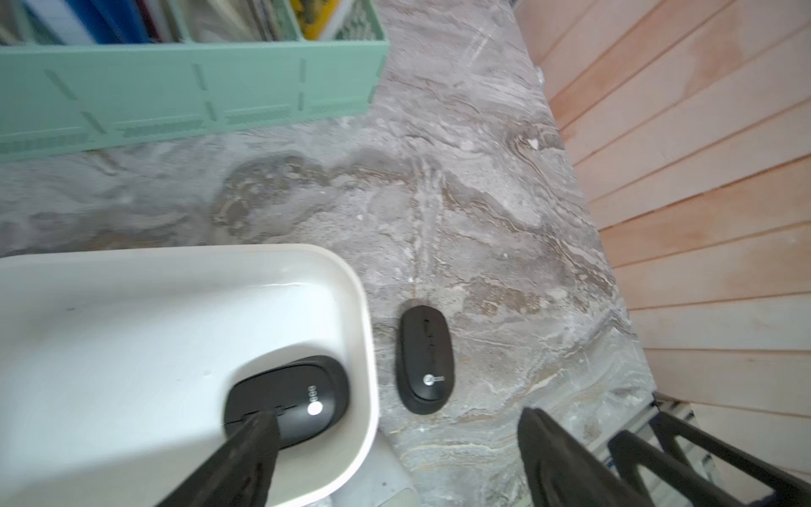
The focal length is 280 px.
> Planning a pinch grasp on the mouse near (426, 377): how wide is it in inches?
2.3
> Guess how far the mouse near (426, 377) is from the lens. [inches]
10.8
